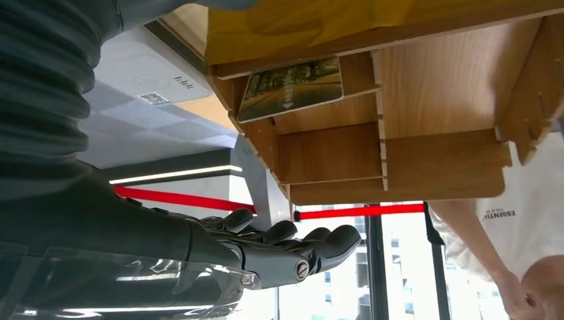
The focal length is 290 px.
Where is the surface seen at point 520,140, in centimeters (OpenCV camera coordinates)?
(17.8, -1.7, 21.0)

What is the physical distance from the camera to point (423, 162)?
25.1 centimetres

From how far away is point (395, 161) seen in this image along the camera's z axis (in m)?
0.257

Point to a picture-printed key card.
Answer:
(290, 87)

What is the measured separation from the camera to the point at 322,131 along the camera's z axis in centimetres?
25.7

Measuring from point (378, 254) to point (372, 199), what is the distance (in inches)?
144.57

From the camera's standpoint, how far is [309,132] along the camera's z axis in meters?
0.260

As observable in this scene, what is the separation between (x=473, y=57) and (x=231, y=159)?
10.924 ft

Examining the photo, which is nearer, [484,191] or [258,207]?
[484,191]

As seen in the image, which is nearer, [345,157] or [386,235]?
[345,157]

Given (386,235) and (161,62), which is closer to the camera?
(161,62)

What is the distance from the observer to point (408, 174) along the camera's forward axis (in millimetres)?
252

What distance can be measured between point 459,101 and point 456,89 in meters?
0.013

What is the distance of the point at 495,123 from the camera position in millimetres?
239

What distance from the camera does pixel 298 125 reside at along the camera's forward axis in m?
0.255

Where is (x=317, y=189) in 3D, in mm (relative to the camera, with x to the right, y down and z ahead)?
(34, 24, 270)

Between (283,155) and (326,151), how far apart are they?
3.9 centimetres

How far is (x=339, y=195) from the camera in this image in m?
0.264
